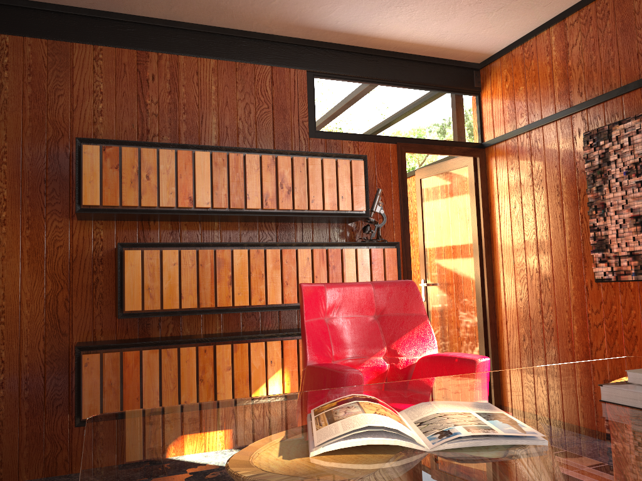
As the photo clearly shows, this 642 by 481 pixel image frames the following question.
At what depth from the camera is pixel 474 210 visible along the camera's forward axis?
416cm

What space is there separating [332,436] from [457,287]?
3.48 meters

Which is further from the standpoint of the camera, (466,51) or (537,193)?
(466,51)

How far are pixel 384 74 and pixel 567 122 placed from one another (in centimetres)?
124

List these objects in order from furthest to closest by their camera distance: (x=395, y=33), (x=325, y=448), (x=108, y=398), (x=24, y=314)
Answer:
(x=395, y=33), (x=24, y=314), (x=108, y=398), (x=325, y=448)

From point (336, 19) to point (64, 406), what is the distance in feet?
8.93

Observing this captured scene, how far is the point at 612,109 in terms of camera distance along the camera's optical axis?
3113mm

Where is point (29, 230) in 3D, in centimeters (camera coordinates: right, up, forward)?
(-156, 6, 298)

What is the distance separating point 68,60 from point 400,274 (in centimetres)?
230

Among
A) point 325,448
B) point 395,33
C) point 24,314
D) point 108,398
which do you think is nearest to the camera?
point 325,448

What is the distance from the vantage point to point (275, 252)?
314 centimetres

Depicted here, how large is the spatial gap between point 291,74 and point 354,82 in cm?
46

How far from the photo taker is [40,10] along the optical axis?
3.10 meters

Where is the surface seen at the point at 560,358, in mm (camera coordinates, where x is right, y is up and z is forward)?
(1496, -737, 3468)

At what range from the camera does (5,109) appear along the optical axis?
2997 mm

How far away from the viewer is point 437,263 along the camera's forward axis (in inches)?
177

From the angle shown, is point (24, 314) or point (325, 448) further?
point (24, 314)

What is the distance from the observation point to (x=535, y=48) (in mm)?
3662

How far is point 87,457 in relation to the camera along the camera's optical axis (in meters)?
1.01

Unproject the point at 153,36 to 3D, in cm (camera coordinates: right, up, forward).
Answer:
(-100, 122, 333)

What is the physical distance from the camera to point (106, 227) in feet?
10.3

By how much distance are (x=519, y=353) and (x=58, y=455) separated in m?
2.90

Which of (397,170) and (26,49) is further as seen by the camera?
(397,170)
